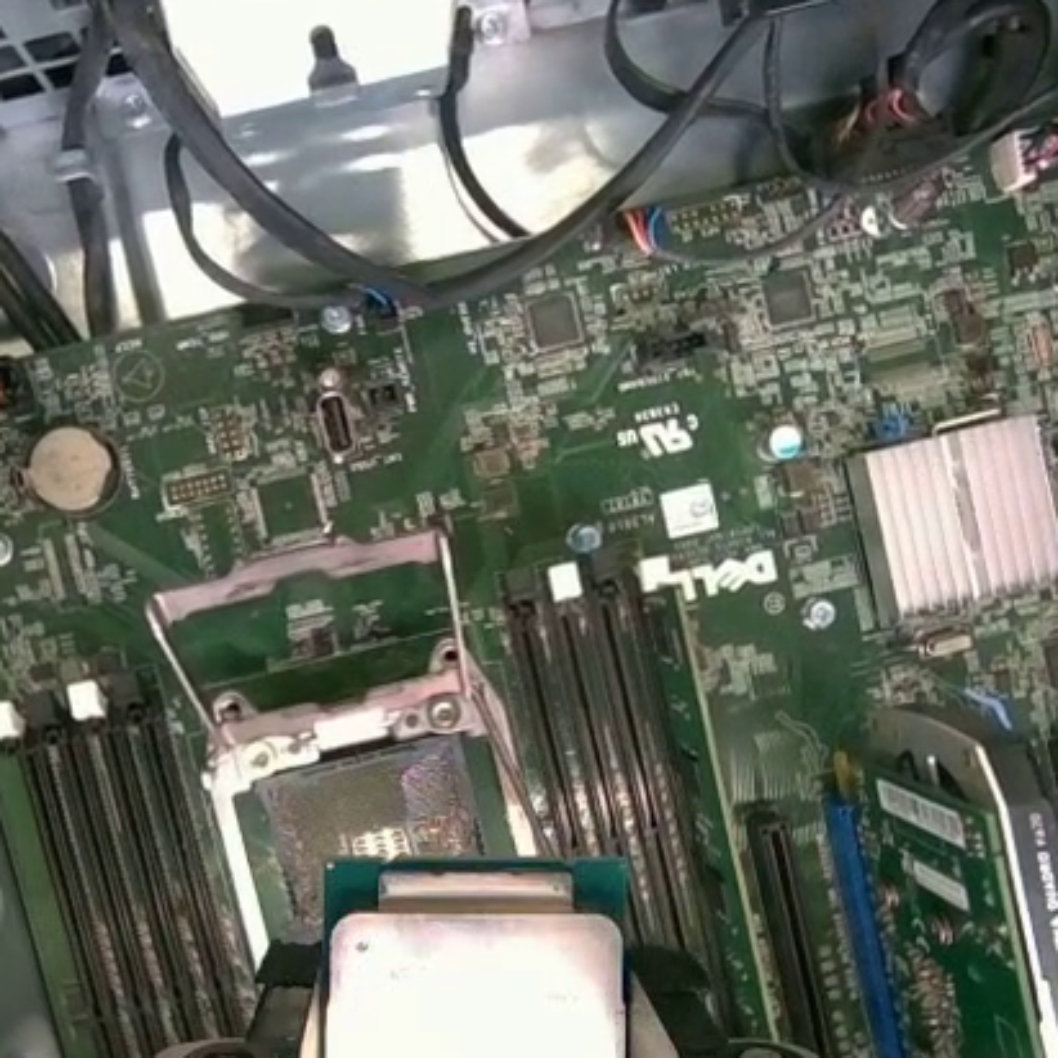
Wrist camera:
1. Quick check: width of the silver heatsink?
0.048 meters
